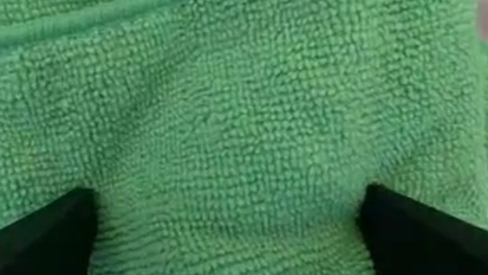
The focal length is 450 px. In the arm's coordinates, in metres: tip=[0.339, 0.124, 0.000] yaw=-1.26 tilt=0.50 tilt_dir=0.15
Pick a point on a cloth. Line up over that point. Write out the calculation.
Cloth: at (219, 136)
Spot straight below the gripper: (235, 213)
Offset right in the image ~ -0.005 m
Offset up in the image ~ 0.016 m
Image right, in the arm's axes = (cos(yaw), sin(yaw)) = (cos(-1.26), sin(-1.26)) = (0.306, -0.952)
Image up, in the arm's axes = (-sin(yaw), cos(yaw)) = (0.952, 0.306)
Move = offset right * image right + offset up * image up = -0.005 * (0.306, -0.952) + 0.016 * (0.952, 0.306) = (0.014, 0.010) m
Target = tip + move = (0.339, 0.124) + (0.014, 0.010) = (0.353, 0.134) m
Distance to move = sqrt(0.014**2 + 0.010**2) = 0.017 m
Already lined up (within 0.02 m)? 0.017 < 0.02, so yes
